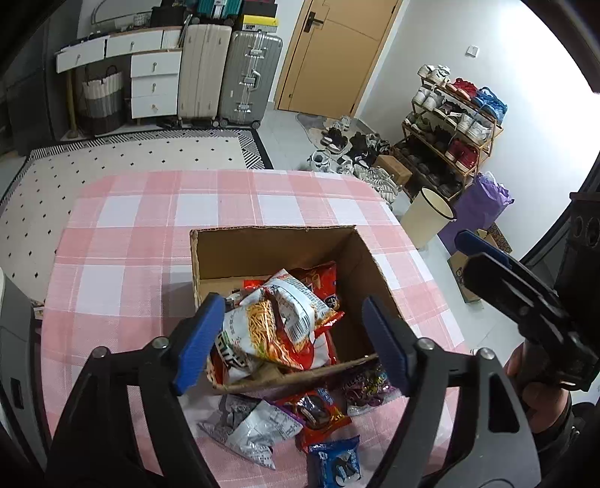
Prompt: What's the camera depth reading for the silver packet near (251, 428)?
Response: 6.0 inches

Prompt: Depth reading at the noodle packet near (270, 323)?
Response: 7.4 inches

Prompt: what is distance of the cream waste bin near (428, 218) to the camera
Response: 41.3 inches

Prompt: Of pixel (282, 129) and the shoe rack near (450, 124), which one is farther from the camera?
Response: pixel (282, 129)

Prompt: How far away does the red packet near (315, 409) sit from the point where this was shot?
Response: 7.8 inches

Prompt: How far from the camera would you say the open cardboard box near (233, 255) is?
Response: 10.4 inches

